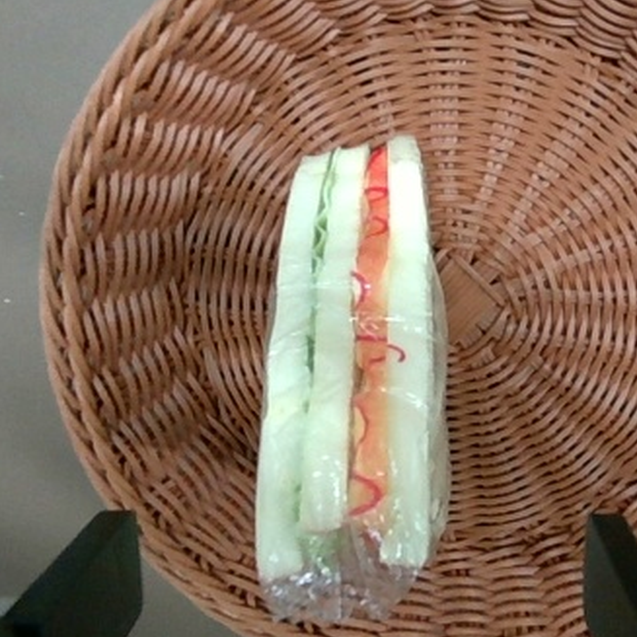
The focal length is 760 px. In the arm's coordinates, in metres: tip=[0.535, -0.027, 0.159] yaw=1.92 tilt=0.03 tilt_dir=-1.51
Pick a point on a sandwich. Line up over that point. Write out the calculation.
Sandwich: at (351, 390)
Going straight down, the gripper lands at: (385, 443)
Error right in the picture ≈ -0.010 m
Error up in the picture ≈ 0.012 m
Picture right, in the arm's axes = (cos(yaw), sin(yaw)) = (cos(1.92), sin(1.92)) = (-0.342, 0.940)
Picture up, in the arm's axes = (-sin(yaw), cos(yaw)) = (-0.940, -0.342)
Move = error right * picture right + error up * picture up = -0.010 * (-0.342, 0.940) + 0.012 * (-0.940, -0.342) = (-0.008, -0.014) m
New position = tip + move = (0.535, -0.027) + (-0.008, -0.014) = (0.527, -0.041) m
Distance to move = sqrt((-0.008)^2 + (-0.014)^2) = 0.016 m
Lined up already (within 0.02 m)? 0.016 < 0.02, so yes
